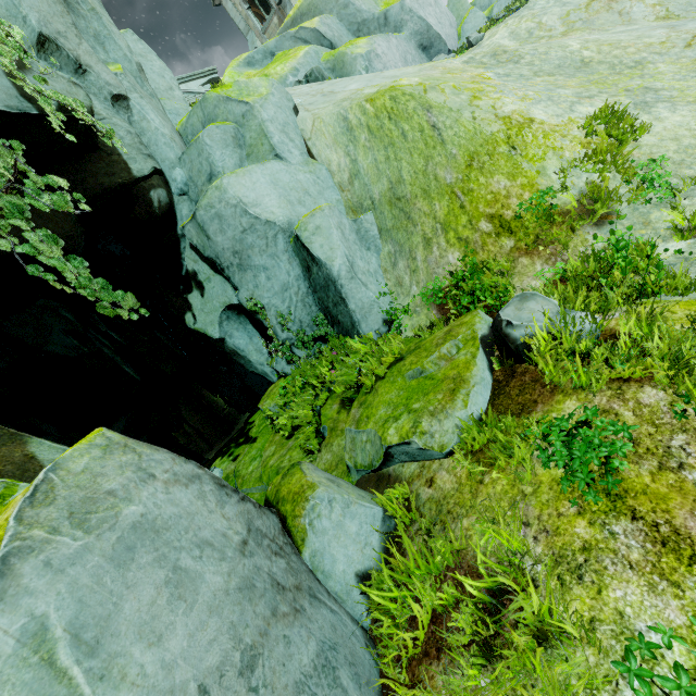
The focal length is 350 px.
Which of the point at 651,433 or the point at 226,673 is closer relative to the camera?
the point at 226,673

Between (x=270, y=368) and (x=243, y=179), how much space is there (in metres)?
4.53

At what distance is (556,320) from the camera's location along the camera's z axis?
3.53 meters

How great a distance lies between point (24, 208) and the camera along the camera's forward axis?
145 inches

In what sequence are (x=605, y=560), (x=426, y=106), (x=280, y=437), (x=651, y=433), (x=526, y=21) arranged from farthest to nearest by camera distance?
(x=526, y=21) > (x=280, y=437) > (x=426, y=106) > (x=651, y=433) > (x=605, y=560)

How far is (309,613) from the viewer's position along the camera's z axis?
86.8 inches

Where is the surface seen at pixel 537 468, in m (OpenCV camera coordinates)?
(1.54, 0.98, 2.83)

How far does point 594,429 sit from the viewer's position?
2641 mm

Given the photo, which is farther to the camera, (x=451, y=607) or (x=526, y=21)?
(x=526, y=21)

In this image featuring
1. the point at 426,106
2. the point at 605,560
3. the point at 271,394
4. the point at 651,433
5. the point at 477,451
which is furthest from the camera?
the point at 271,394

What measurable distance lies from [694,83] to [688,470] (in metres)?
7.98

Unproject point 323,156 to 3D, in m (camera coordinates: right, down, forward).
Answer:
(-0.56, -4.37, 7.92)

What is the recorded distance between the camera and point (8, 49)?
456 centimetres

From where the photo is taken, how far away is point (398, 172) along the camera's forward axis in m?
7.11

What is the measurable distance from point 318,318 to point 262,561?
6.38 m

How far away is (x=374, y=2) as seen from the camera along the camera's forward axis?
1780 centimetres

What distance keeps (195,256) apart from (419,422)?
717cm

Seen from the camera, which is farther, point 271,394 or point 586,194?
point 271,394

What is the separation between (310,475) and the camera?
337 cm

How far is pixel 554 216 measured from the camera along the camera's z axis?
18.9ft

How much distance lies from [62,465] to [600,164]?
7.84m

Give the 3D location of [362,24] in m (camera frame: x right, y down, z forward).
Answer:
(0.75, -16.56, 17.81)

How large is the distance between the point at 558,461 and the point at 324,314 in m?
6.09
